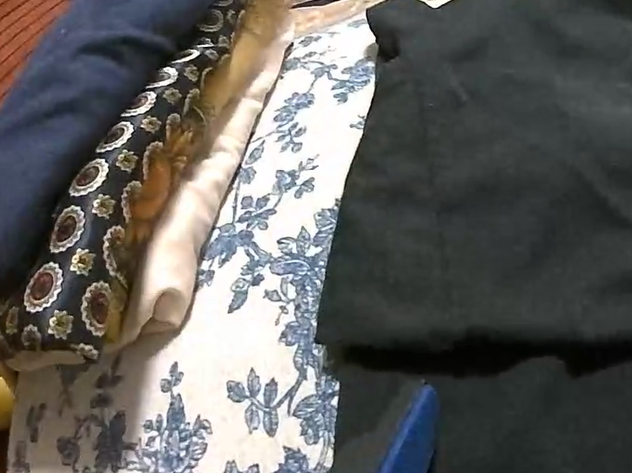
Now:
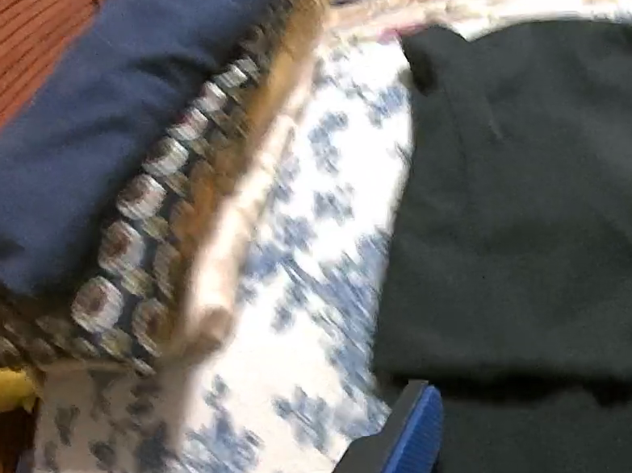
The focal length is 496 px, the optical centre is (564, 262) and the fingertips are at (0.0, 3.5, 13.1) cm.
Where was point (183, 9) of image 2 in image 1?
out of view
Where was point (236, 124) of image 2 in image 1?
[192, 104]
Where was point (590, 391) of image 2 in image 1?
[560, 357]
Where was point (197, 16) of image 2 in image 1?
[152, 0]
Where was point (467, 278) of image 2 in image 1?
[423, 242]
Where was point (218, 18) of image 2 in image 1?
out of view
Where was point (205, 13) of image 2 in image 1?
out of view
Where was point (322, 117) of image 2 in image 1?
[288, 97]
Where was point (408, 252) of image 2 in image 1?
[358, 217]
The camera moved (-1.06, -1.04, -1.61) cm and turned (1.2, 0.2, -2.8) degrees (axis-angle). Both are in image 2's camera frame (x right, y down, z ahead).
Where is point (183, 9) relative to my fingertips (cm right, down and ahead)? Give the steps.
In image 1: out of view, so can't triangulate
Depth by eye ≈ 14.1 cm
Right of the camera ≈ -16.0 cm
Down from the camera ≈ -10.7 cm
From the fingertips = (right, down, depth) - fingertips = (-16.0, -10.7, 14.1) - (0.0, 3.5, 13.1) = (-16.0, -14.2, 1.0) cm
Is that point where the fingertips would close? no
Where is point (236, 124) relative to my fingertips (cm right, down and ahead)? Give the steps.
In image 1: (192, 104)
Lens distortion: too large to triangulate
Depth by eye ≈ 17.1 cm
Right of the camera ≈ -14.0 cm
Down from the camera ≈ -5.9 cm
From the fingertips = (right, down, depth) - fingertips = (-14.0, -5.9, 17.1) - (0.0, 3.5, 13.1) = (-14.0, -9.4, 4.0) cm
Is that point where the fingertips would close? no
